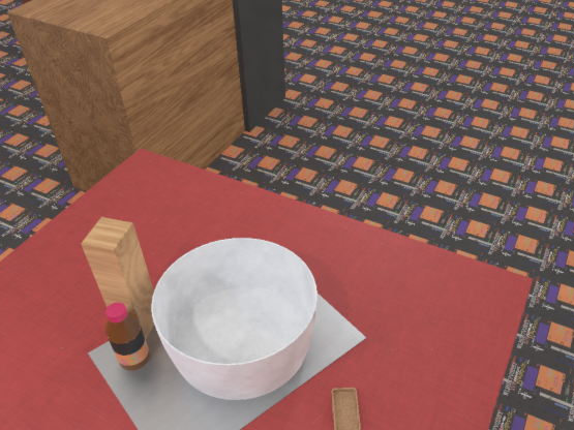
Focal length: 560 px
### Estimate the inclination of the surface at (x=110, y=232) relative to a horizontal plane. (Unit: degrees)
0

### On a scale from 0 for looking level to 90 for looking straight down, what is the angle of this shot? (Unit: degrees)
42

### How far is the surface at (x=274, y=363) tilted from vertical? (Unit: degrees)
3

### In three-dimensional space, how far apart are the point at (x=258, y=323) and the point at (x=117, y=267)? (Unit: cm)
26.7

